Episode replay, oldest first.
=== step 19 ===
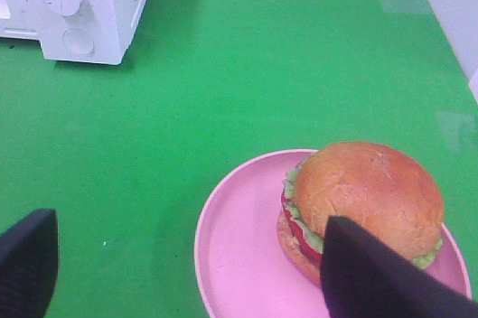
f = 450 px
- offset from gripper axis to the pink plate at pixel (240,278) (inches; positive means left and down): (-1.7, 7.2)
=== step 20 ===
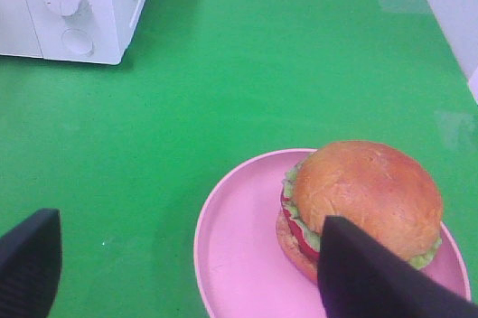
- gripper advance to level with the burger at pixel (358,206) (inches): 7.1
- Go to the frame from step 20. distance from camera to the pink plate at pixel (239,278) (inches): 15.0
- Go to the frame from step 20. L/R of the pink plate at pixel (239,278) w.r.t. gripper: right
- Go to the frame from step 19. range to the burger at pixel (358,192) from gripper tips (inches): 9.5
